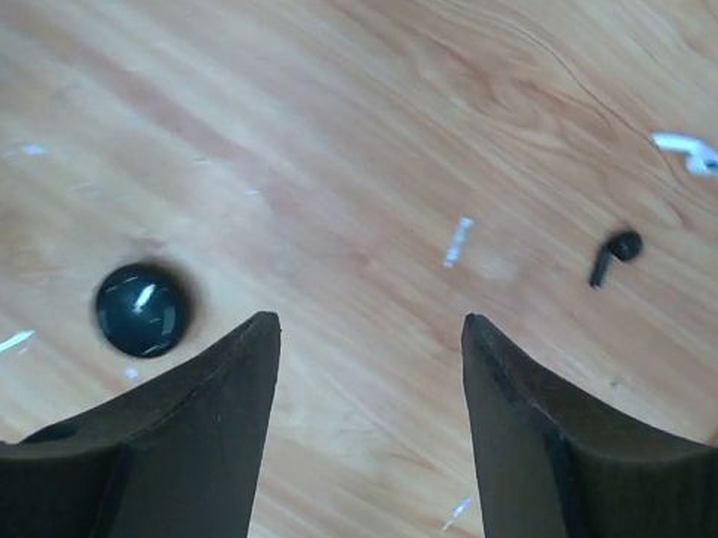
- What's the as-the-crow-flies distance from the white earbud @ 689,151 to the spot at pixel 134,119? Answer in cm. Number only.
= 26.9
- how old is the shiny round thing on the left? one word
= unknown
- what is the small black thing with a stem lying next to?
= it's next to a white earbud, near the right edge.
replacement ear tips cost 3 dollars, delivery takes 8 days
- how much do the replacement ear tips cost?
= the replacement ear tips cost 3 dollars.
- How much further away from here is the spot at pixel 24,354 than the white earbud @ 689,151? Answer in cm. Number only.
= 6.7
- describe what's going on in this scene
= a dark two-fingered gripper is open above a shiny light wood surface. there's a glossy black round object on the left, and a small black earbud and a white one over on the right. the wood has a visible grain and some bright reflections.
